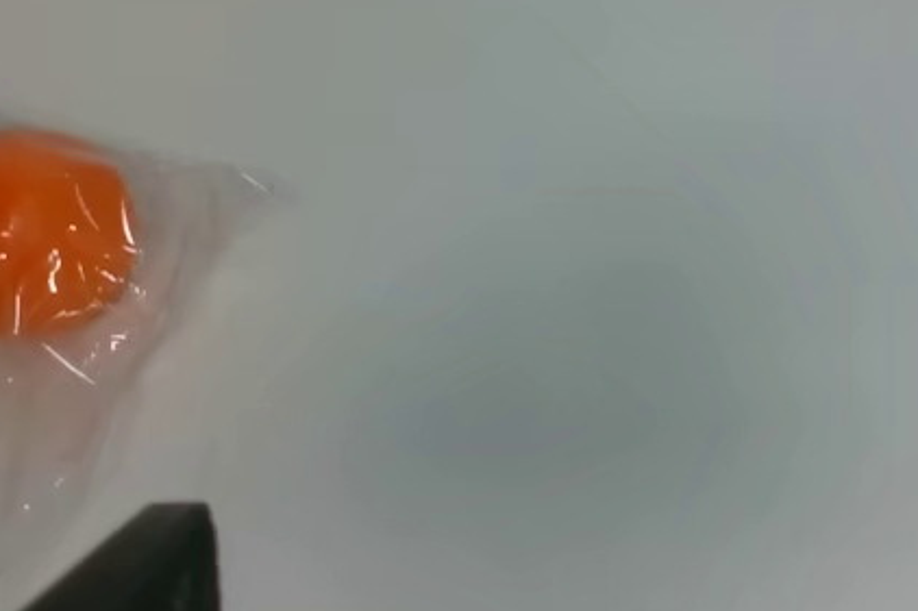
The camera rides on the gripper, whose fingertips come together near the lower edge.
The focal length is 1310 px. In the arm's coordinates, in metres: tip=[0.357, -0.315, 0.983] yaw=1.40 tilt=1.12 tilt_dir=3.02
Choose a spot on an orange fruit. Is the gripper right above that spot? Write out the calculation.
Orange fruit: pixel (20, 229)
Spot straight below the gripper: below the picture
Error right in the picture: about -0.214 m
Error up in the picture: about 0.274 m
Picture right, in the arm's axes = (cos(yaw), sin(yaw)) = (cos(1.40), sin(1.40)) = (0.170, 0.985)
Picture up, in the arm's axes = (-sin(yaw), cos(yaw)) = (-0.985, 0.170)
Move = error right * picture right + error up * picture up = -0.214 * (0.170, 0.985) + 0.274 * (-0.985, 0.170) = (-0.306, -0.164) m
Goal = tip + move = (0.357, -0.315) + (-0.306, -0.164) = (0.051, -0.479) m
Length of the move = sqrt((-0.306)^2 + (-0.164)^2) = 0.347 m
Lined up (within 0.02 m)? 0.347 >= 0.02, so no
